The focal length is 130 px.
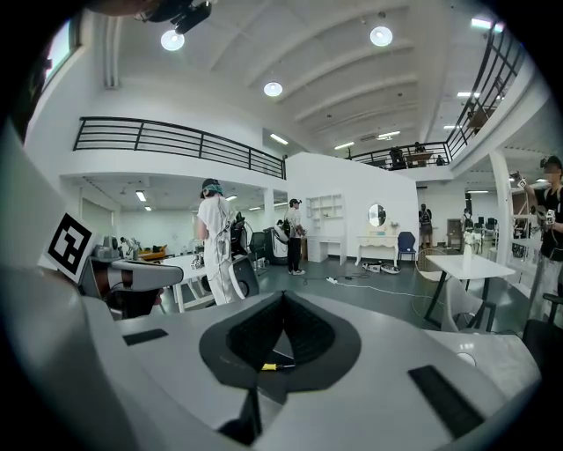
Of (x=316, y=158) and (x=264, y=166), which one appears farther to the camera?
(x=264, y=166)

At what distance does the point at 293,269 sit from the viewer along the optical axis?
300.5 cm

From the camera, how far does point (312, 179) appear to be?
4.079 meters

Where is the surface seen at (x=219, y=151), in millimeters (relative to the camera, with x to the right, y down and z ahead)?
(-1803, -2057, 3172)

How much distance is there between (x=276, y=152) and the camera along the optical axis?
20.395 ft

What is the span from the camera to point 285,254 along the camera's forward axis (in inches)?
141.16

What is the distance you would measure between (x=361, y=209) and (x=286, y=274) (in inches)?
100.78

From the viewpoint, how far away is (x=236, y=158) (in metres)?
3.592

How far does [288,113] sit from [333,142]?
3482mm

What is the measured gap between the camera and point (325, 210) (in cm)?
383.4

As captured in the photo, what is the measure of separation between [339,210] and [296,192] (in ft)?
5.422

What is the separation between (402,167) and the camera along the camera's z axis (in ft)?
12.148

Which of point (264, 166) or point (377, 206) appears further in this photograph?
point (264, 166)

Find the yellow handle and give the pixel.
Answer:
(266, 367)

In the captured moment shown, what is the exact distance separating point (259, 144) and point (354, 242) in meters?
4.466

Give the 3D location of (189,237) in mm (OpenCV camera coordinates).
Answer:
(-5401, 664, 6587)

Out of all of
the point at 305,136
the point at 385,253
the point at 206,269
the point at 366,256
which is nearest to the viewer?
the point at 206,269

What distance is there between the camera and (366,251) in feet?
10.481
